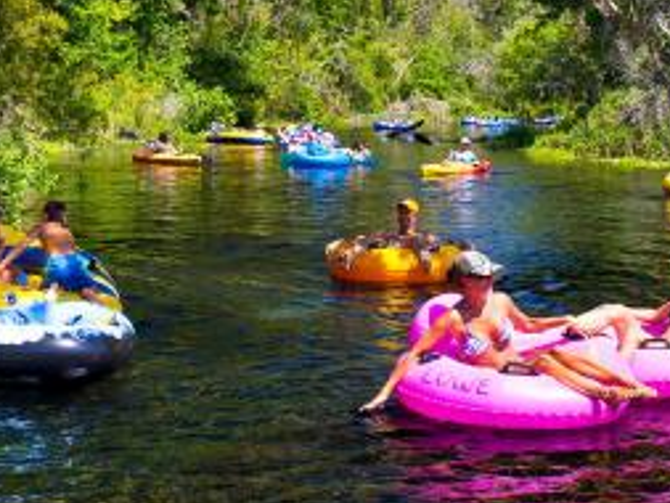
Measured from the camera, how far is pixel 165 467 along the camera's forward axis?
29.3 ft

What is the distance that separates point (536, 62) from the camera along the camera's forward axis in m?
51.2

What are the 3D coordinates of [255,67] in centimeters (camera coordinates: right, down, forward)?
(-327, -755, 5639)

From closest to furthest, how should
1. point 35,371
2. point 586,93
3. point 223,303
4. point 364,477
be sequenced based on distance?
point 364,477
point 35,371
point 223,303
point 586,93

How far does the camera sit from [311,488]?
338 inches

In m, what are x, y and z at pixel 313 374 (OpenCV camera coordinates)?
(-0.19, 1.02, 11.66)

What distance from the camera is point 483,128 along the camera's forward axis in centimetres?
5741

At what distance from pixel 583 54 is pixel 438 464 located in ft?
122

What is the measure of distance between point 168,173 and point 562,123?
15703mm

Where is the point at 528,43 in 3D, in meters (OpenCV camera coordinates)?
(7.56, -8.19, 54.71)

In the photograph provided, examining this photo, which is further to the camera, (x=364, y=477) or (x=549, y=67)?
(x=549, y=67)

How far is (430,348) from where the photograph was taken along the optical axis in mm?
10546

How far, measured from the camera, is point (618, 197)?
29.0 m

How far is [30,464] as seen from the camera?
8.97 m

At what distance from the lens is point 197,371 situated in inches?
460

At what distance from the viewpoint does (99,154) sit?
41191 millimetres

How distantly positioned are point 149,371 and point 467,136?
44.4 metres

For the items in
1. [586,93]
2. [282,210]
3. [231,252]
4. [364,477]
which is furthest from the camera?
[586,93]

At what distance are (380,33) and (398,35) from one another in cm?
165

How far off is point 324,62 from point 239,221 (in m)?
40.4

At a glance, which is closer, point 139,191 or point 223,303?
point 223,303

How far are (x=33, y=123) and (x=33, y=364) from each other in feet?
36.2

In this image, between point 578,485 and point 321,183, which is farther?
point 321,183
